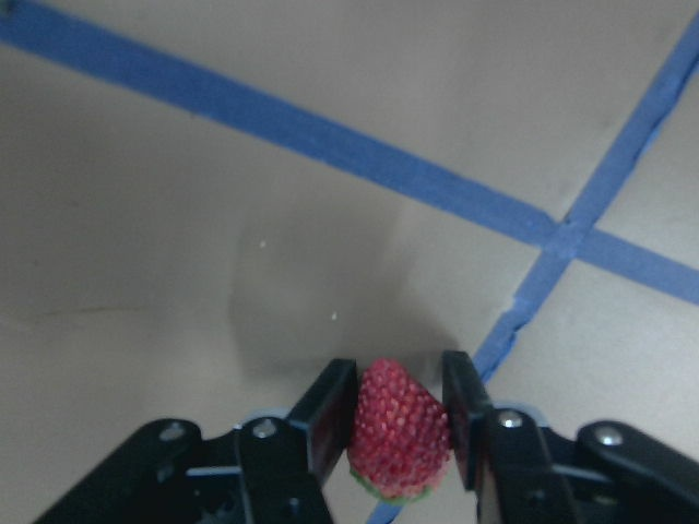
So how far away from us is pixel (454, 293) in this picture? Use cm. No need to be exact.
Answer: around 14 cm
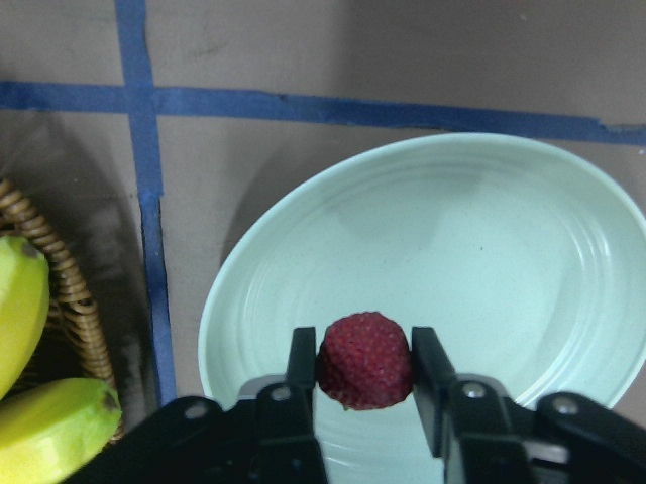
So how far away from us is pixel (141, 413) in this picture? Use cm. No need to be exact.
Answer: around 24 cm
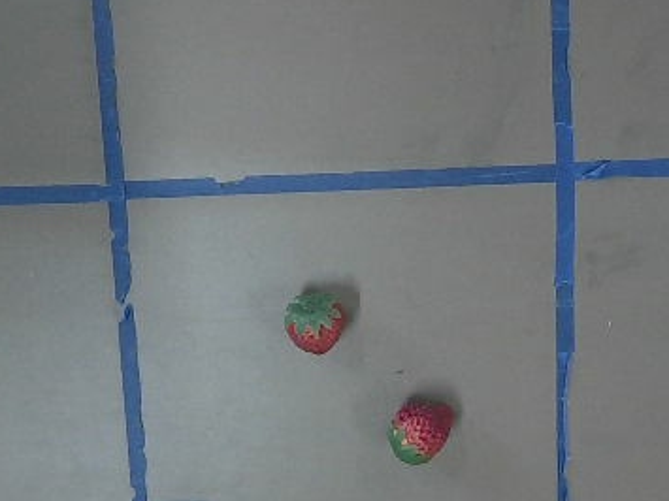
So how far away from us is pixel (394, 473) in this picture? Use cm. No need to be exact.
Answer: around 51 cm
